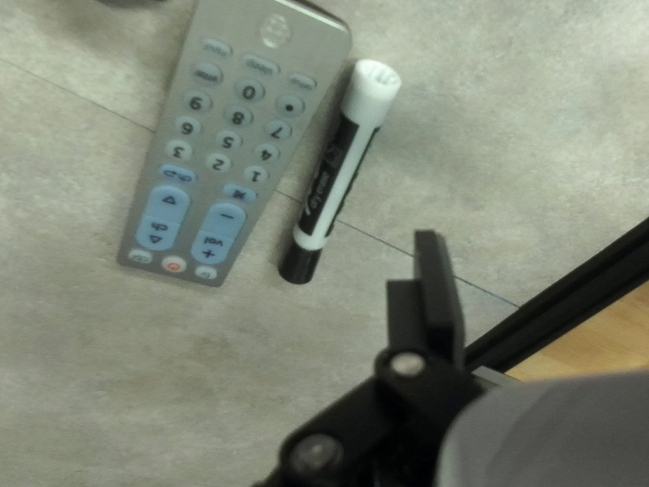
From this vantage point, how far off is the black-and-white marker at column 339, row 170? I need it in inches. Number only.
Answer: 9.6
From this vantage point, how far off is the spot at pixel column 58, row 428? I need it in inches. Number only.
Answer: 16.9
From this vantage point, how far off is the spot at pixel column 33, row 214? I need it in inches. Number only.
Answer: 11.2
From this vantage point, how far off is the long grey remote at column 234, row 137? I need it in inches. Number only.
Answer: 8.7
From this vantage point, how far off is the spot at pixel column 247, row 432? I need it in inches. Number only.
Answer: 17.5
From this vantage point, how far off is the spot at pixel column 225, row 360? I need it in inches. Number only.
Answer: 14.8
